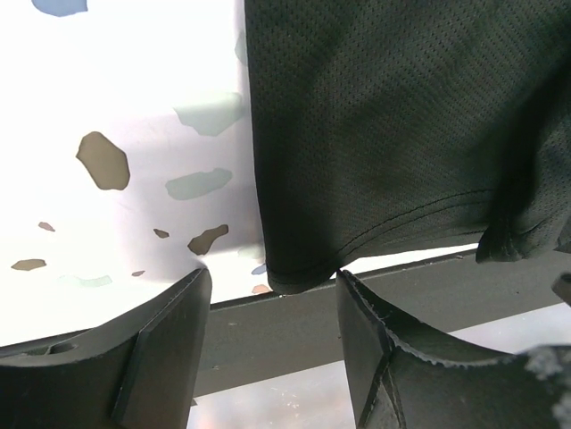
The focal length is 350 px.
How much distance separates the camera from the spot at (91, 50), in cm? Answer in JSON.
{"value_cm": 7.6}
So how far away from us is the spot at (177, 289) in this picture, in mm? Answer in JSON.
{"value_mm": 116}
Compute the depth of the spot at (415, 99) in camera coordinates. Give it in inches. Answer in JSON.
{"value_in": 4.0}
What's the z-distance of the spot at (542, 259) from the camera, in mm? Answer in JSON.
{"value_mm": 225}
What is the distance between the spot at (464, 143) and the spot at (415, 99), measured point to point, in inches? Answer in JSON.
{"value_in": 1.3}
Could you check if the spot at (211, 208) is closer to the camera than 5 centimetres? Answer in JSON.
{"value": false}
